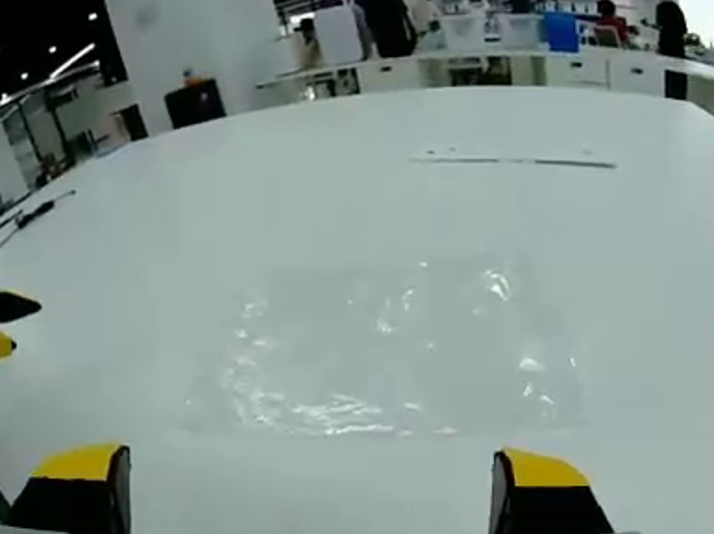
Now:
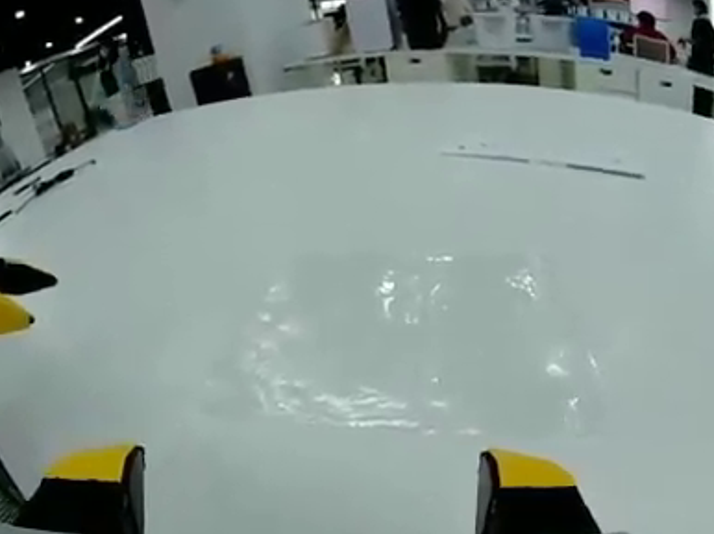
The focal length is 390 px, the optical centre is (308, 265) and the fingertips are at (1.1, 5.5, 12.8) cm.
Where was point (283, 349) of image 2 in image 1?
[260, 363]
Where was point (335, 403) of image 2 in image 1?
[312, 413]
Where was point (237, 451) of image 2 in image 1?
[219, 464]
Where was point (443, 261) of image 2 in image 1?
[417, 267]
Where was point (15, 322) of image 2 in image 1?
out of view
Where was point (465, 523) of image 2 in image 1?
[470, 526]
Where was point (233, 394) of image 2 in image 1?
[213, 409]
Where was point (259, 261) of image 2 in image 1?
[235, 279]
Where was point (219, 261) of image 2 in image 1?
[196, 282]
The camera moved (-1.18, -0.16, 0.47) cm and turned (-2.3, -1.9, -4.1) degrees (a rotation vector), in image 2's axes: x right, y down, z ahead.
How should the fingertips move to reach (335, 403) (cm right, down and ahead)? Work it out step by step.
Match in image 1: (312, 413)
Lens distortion: too large to triangulate
Estimated depth ~ 21.3 cm
Right of the camera ~ 1.6 cm
Down from the camera ~ 8.0 cm
From the fingertips = (right, down, depth) - fingertips = (1.6, 8.0, 21.3) - (1.1, 5.5, 12.8) = (0.5, 2.5, 8.5) cm
Between the fingers? no
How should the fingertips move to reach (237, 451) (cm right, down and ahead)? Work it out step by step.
Match in image 1: (219, 464)
Lens distortion: too large to triangulate
Estimated depth ~ 19.5 cm
Right of the camera ~ -3.9 cm
Down from the camera ~ 10.3 cm
From the fingertips = (right, down, depth) - fingertips = (-3.9, 10.3, 19.5) - (1.1, 5.5, 12.8) = (-5.0, 4.8, 6.7) cm
Between the fingers? no
